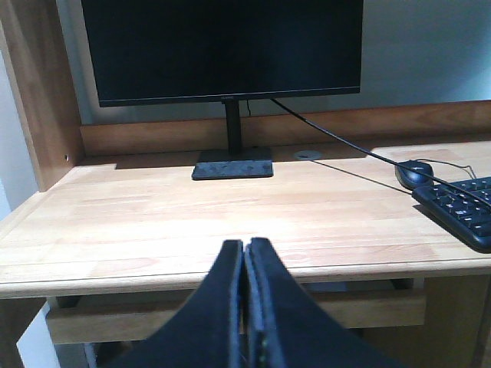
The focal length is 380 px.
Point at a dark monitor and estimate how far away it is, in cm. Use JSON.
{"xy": [222, 47], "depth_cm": 76.6}
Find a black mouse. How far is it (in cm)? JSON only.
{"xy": [413, 173], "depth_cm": 71.1}
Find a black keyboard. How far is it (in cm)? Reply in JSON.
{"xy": [460, 214], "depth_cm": 54.8}
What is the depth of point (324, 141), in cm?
98.3
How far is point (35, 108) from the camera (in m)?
0.770
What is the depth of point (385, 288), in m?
0.533
